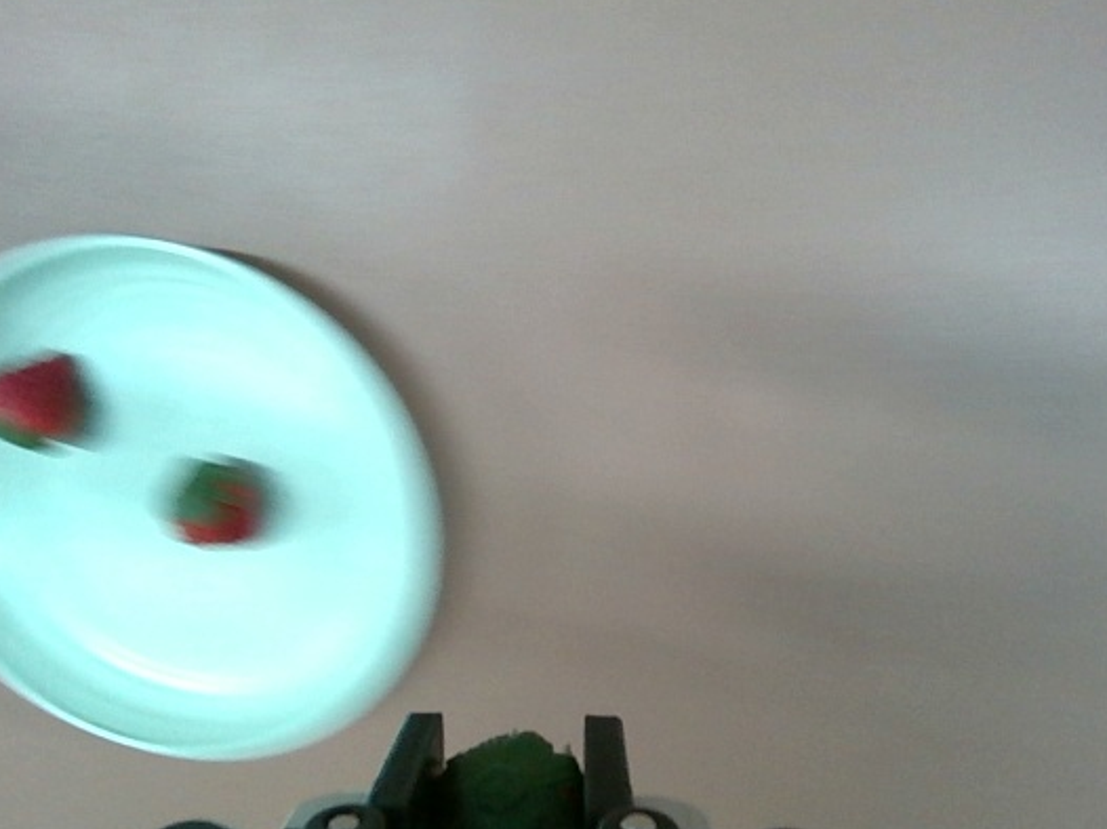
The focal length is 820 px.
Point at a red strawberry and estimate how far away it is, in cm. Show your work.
Pixel: (34, 402)
Edges: (21, 366), (45, 445)
Size in the image = √((45 - 21)² + (445 - 366)²) = 83 px
True size ≈ 2.9 cm
Depth = focal length × true size / size in the image = 820 × 2.9 / 83 = 28.7 cm
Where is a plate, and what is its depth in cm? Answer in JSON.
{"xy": [222, 653], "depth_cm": 32.8}
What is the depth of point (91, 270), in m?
0.281
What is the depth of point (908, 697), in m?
0.321
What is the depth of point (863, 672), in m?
0.320
